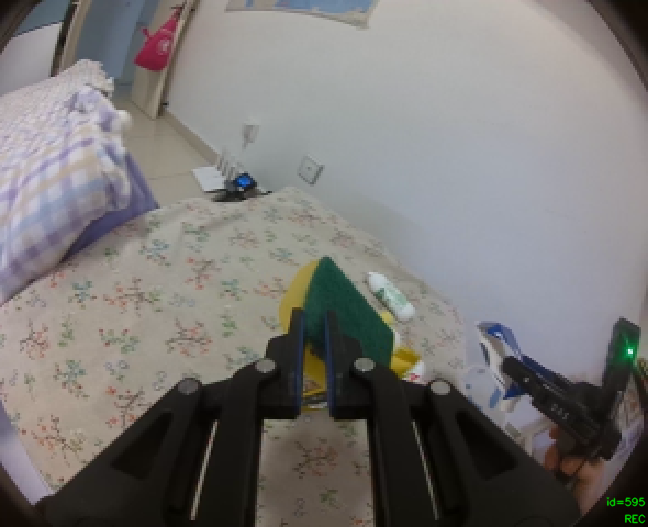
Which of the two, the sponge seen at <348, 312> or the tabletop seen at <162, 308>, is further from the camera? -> The tabletop.
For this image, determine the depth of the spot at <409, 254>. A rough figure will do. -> 745mm.
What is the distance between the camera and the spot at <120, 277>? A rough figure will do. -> 250mm.
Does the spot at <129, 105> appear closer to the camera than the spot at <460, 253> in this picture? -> No.
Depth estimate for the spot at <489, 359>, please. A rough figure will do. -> 184mm.
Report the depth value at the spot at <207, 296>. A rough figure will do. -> 303mm.
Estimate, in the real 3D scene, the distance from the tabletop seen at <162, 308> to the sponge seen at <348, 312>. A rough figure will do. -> 237mm.
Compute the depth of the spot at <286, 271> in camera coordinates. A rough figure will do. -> 406mm.
